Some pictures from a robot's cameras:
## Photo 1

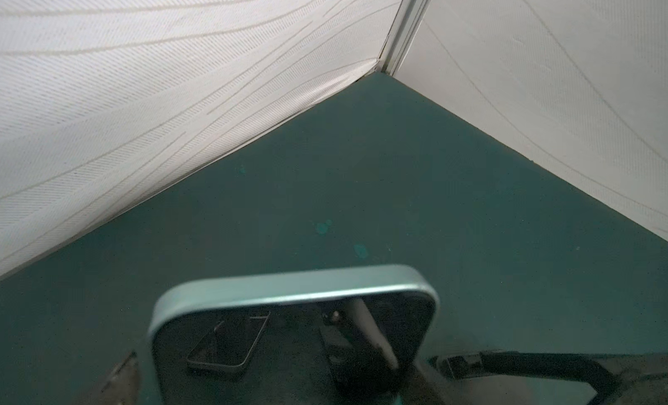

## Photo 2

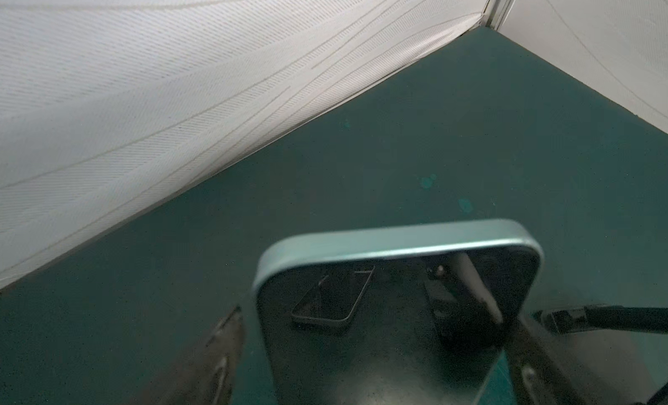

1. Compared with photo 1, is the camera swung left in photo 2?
Yes
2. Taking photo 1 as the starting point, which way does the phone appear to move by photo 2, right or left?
Right
